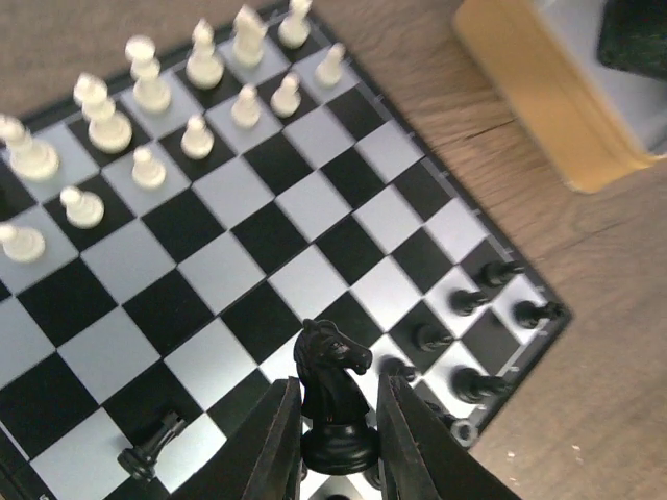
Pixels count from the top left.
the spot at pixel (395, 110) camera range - 10.5 in
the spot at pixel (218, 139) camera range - 8.9 in
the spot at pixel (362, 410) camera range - 3.7 in
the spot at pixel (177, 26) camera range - 10.2 in
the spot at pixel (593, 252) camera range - 11.8 in
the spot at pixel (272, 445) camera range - 2.5 in
